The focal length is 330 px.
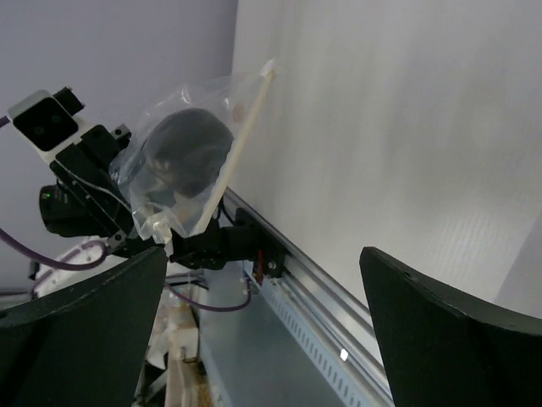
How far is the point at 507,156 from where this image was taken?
0.771ft

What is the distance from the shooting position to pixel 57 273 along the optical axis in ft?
1.541

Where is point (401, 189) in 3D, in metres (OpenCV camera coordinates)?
(0.126, -0.016, 0.319)

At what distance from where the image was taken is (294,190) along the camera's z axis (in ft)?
1.626

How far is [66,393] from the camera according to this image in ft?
0.249

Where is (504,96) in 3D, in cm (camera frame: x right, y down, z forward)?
(16.8, -7.9, 23.6)

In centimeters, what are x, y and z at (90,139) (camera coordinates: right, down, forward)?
(-16.5, -6.1, 30.0)

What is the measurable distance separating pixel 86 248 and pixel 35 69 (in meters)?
0.416

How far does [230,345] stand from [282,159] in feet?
1.549

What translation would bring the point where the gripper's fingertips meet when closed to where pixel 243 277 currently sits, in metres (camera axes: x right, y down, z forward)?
(-0.052, 0.125, 0.528)

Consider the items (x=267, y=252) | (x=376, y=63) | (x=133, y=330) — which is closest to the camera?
(x=133, y=330)

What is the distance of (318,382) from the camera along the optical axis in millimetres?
449

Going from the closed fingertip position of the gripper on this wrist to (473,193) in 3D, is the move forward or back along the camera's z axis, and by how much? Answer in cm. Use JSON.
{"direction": "forward", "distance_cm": 10.8}

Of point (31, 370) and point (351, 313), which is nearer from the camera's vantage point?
point (31, 370)

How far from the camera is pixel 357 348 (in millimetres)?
379

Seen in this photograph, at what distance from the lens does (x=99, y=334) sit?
0.090 meters

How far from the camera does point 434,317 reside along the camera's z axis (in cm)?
8.5

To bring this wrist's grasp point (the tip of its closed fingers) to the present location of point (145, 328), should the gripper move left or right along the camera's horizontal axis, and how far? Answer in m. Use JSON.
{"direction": "left", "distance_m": 0.043}

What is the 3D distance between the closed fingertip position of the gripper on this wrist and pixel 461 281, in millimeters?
203

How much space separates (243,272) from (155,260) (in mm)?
560

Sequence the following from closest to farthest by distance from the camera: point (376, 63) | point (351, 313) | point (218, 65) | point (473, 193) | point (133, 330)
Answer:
point (133, 330) → point (473, 193) → point (376, 63) → point (351, 313) → point (218, 65)

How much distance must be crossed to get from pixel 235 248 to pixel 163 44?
474 millimetres

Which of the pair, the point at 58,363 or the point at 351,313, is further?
the point at 351,313

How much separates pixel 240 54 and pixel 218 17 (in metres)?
0.152

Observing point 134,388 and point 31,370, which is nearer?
point 31,370

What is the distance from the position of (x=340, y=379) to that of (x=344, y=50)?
0.397 metres

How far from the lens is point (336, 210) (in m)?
0.407
